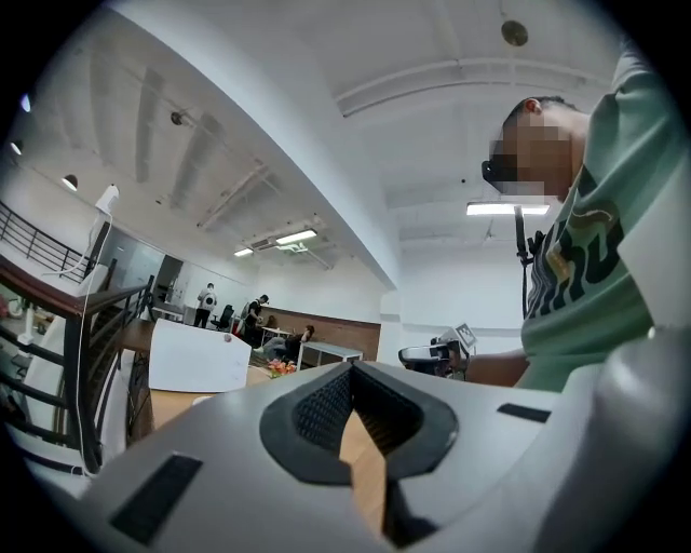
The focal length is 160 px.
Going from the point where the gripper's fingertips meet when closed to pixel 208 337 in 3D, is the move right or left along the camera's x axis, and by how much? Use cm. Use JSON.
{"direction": "left", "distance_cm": 65.2}

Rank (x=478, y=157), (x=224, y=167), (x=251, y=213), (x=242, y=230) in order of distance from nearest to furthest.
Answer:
(x=478, y=157) → (x=224, y=167) → (x=251, y=213) → (x=242, y=230)

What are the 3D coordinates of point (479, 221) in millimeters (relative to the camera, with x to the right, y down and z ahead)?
(2331, -1028, 2330)

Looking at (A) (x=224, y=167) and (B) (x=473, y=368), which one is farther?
(A) (x=224, y=167)

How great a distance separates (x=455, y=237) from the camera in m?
2.782

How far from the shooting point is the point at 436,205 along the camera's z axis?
2.283 meters

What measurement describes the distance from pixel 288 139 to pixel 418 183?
83.19 inches

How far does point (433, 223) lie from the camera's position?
2791 mm

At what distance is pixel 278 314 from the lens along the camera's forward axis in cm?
509.5

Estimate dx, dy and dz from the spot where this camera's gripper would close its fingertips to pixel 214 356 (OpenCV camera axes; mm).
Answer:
(-596, 286, 452)

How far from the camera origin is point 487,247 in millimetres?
2702

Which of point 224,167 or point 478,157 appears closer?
point 478,157

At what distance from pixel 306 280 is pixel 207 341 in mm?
4394

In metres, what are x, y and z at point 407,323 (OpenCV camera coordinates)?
(1.198, 0.872, 3.107)

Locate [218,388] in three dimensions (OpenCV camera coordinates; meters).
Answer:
(-0.586, 0.492, 0.544)

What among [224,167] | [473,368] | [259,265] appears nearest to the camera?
[473,368]

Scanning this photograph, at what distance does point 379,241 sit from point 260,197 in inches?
107.64

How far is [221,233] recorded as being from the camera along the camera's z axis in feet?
15.656

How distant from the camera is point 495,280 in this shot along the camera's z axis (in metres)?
2.505

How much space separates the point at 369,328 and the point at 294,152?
343.5cm

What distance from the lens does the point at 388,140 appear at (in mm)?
1720

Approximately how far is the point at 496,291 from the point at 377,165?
3056 millimetres

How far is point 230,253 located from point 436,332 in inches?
271.65

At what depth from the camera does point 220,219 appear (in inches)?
156.79

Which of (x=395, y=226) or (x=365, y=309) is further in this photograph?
(x=365, y=309)

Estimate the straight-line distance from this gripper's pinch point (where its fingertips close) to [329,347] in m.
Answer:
3.671

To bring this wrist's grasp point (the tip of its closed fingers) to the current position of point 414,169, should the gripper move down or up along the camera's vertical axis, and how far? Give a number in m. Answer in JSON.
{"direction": "up", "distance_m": 1.681}
